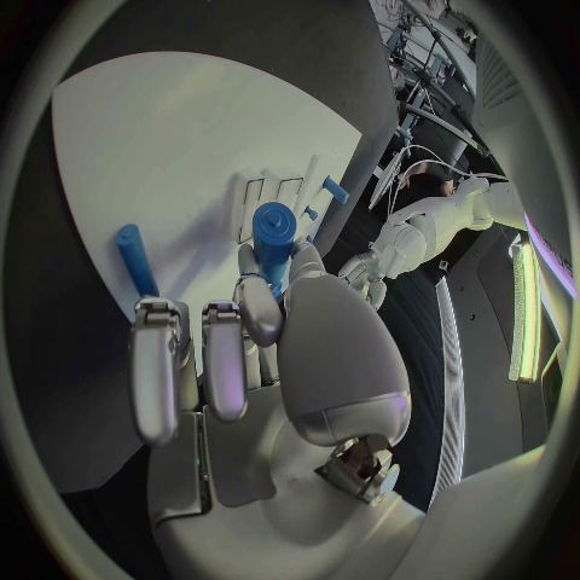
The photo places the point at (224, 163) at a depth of 3.9 inches.
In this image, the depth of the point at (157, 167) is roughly 2.5 inches.
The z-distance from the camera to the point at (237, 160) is 4.1 inches.
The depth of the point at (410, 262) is 10.6 inches.
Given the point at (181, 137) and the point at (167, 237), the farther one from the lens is the point at (167, 237).
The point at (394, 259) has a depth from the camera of 10.7 inches.
